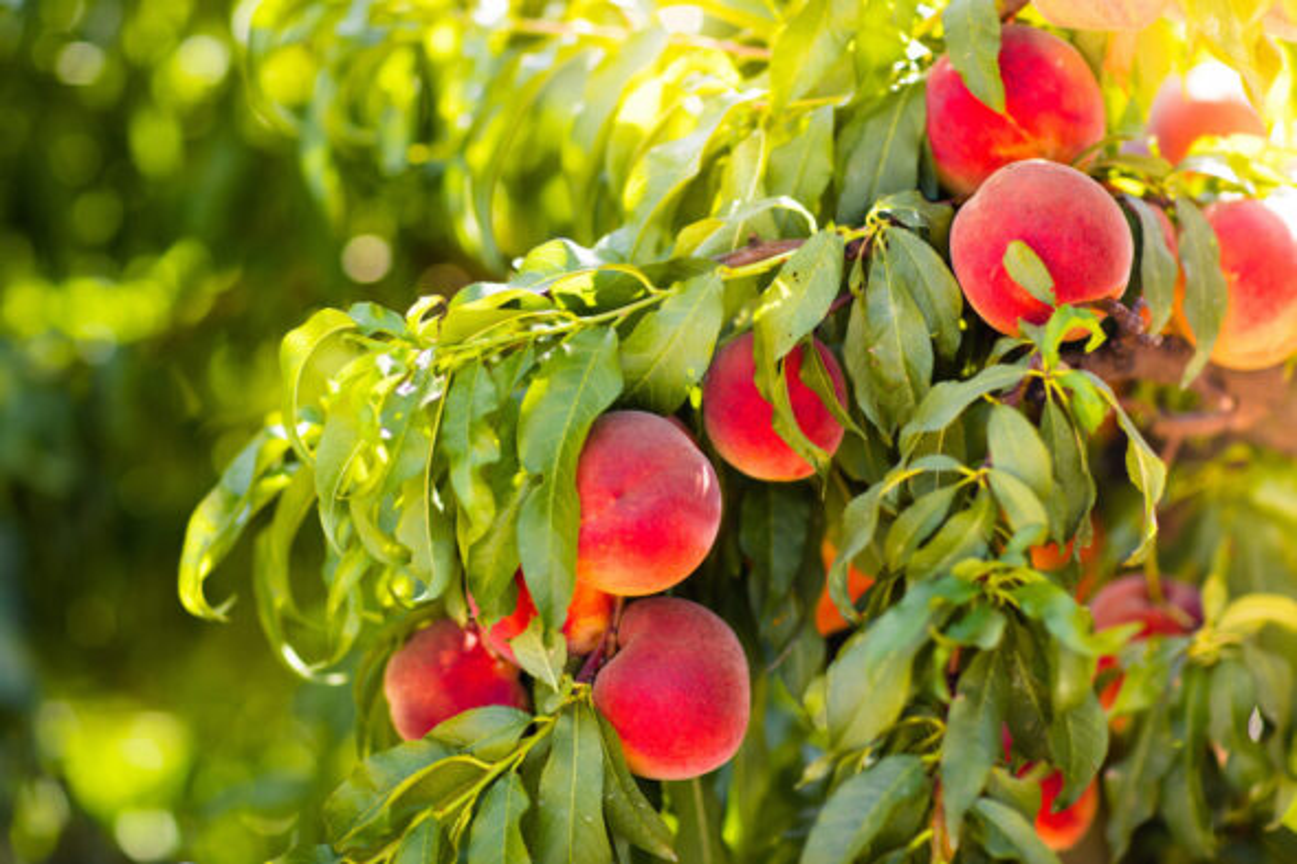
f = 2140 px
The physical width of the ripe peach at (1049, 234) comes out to 7.2 cm.
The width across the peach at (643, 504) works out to 7.2 cm.
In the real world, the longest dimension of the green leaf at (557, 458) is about 11.1 cm.
